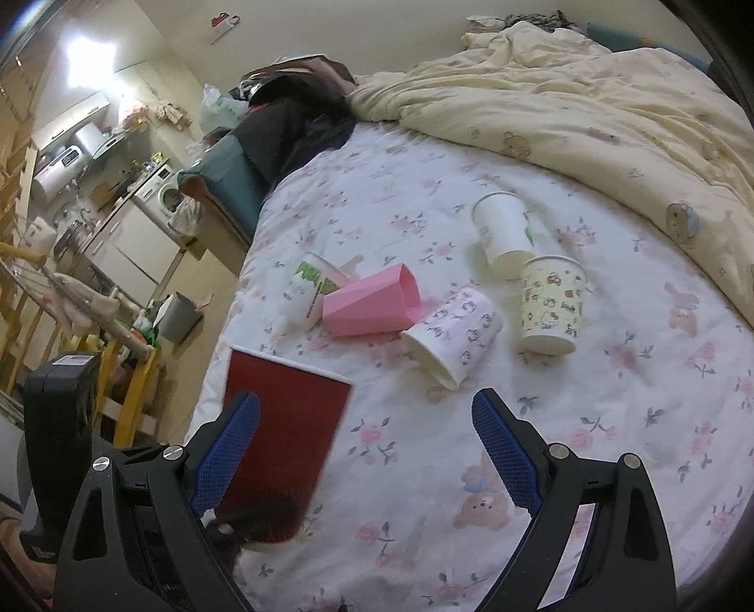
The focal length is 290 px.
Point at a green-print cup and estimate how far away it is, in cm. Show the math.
Location: (315, 279)
Edges: (288, 319), (331, 263)
Apparent span = √((331 − 288)² + (319 − 263)²) = 71 px
Real span ≈ 8.2 cm
Distance = focal length × real span / apparent span = 290 × 8.2 / 71 = 33.5 cm
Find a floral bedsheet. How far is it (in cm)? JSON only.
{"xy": [412, 523], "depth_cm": 18.9}
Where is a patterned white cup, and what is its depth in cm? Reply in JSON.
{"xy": [553, 281], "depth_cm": 20.3}
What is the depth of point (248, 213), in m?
0.59
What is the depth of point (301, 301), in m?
0.33
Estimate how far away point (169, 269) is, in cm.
223.9
